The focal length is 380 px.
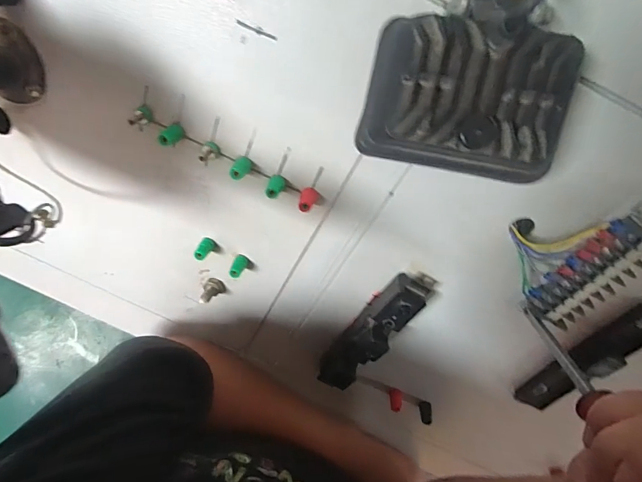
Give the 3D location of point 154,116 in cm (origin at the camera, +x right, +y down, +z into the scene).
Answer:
(-12.8, -9.5, 27.8)

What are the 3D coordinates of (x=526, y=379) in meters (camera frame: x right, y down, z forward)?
(0.192, 0.130, 0.373)

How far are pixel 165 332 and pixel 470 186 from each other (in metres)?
0.34

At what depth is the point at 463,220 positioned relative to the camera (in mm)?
305

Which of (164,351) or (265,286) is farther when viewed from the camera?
(265,286)

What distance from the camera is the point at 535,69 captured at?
194 mm

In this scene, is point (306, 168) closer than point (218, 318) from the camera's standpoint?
Yes

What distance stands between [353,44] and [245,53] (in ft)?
0.23

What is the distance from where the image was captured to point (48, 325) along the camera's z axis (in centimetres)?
123.6

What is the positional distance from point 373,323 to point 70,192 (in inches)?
11.97

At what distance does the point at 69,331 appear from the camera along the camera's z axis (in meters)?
1.25

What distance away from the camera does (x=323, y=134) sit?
0.27 meters

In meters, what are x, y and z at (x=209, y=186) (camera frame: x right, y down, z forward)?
(-0.092, -0.045, 0.304)

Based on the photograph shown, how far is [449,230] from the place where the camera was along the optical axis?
0.31 m

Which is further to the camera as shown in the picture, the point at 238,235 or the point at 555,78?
the point at 238,235

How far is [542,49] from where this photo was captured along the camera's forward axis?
19.2cm

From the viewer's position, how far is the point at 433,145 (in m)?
0.20

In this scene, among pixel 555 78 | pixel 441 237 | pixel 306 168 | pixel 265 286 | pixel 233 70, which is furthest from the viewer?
pixel 265 286

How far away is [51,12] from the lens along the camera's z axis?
0.25 m

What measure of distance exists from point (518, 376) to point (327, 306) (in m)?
0.19

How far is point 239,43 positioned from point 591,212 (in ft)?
0.87

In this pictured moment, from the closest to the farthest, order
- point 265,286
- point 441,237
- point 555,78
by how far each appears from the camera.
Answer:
1. point 555,78
2. point 441,237
3. point 265,286

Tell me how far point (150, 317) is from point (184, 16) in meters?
0.30
